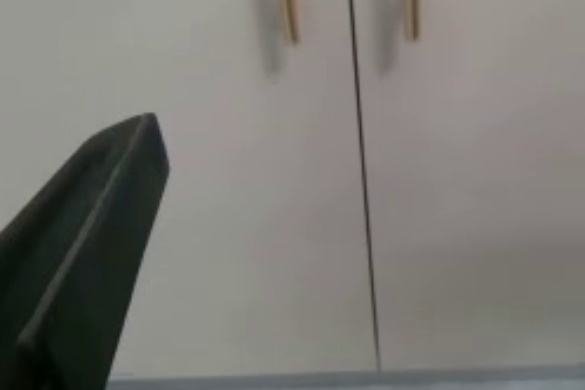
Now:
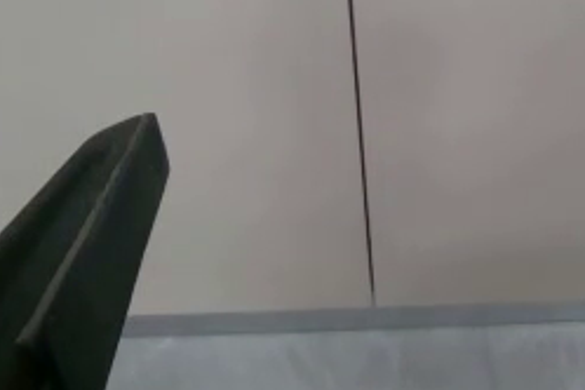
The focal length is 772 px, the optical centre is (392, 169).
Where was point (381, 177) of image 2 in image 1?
[386, 265]
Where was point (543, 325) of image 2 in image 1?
[534, 379]
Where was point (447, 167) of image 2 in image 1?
[445, 257]
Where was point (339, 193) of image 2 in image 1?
[348, 278]
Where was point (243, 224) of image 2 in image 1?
[262, 303]
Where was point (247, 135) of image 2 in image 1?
[268, 232]
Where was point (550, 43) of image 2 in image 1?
[536, 159]
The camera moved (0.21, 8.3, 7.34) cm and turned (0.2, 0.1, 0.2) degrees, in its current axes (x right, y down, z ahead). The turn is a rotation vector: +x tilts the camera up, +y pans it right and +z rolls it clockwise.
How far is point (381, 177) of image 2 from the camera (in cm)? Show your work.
Same point in image 1: (386, 265)
Lens distortion: small
With the camera's turn undone = (386, 265) rotated by (-0.2, -0.1, -0.2) degrees = (385, 268)
Parallax in y = 268 - 177 = 91 px
Pixels from centre = 268 - 169 = 99 px
Depth = (focal length * move down - pixels from centre * move ahead) / parallax = (772 * 8.3 - 99 * 7.34) / 91 = (6407.6 - 726.66) / 91 = 5680.94 / 91 = 62.4 cm
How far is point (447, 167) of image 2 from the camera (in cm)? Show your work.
Same point in image 1: (445, 257)
Lens distortion: small
With the camera's turn undone = (445, 257) rotated by (-0.2, -0.1, -0.2) degrees = (444, 260)
Parallax in y = 260 - 167 = 93 px
Pixels from centre = 260 - 169 = 91 px
Depth = (focal length * move down - pixels from centre * move ahead) / parallax = (772 * 8.3 - 91 * 7.34) / 93 = (6407.6 - 667.94) / 93 = 5739.66 / 93 = 61.7 cm
